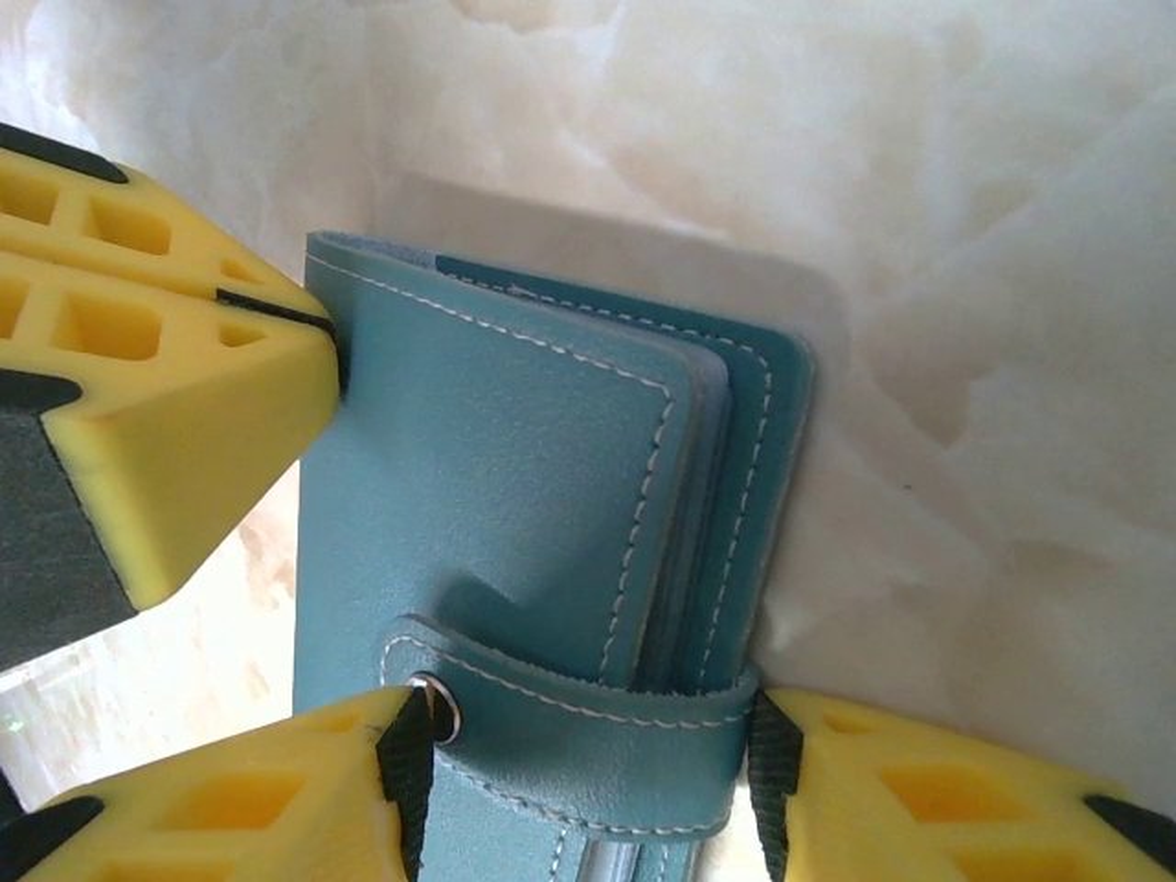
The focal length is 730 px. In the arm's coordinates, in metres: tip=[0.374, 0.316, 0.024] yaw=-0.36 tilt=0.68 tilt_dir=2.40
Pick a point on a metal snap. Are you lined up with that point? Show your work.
Metal snap: at (434, 695)
Where the gripper would land if it went straight down: (593, 721)
Gap right in the image ≈ -0.015 m
Gap up in the image ≈ 0.004 m
Image right, in the arm's axes = (cos(yaw), sin(yaw)) = (cos(-0.36), sin(-0.36)) = (0.936, -0.352)
Image up, in the arm's axes = (-sin(yaw), cos(yaw)) = (0.352, 0.936)
Move = gap right × image right + gap up × image up = -0.015 × (0.936, -0.352) + 0.004 × (0.352, 0.936) = (-0.013, 0.009) m
New position = tip + move = (0.374, 0.316) + (-0.013, 0.009) = (0.361, 0.325) m
Length of the move = √((-0.013)² + 0.009²) = 0.016 m
Lined up (within 0.02 m)? 0.016 < 0.02, so yes
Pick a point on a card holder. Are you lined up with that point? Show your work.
Card holder: at (517, 495)
Where the gripper would land if it went straight down: (593, 721)
Gap right in the image ≈ -0.006 m
Gap up in the image ≈ 0.031 m
Image right, in the arm's axes = (cos(yaw), sin(yaw)) = (cos(-0.36), sin(-0.36)) = (0.936, -0.352)
Image up, in the arm's axes = (-sin(yaw), cos(yaw)) = (0.352, 0.936)
Move = gap right × image right + gap up × image up = -0.006 × (0.936, -0.352) + 0.031 × (0.352, 0.936) = (0.005, 0.031) m
New position = tip + move = (0.374, 0.316) + (0.005, 0.031) = (0.379, 0.347) m
Length of the move = √(0.005² + 0.031²) = 0.031 m
Lined up (within 0.02 m)? 0.031 ≥ 0.02, so no
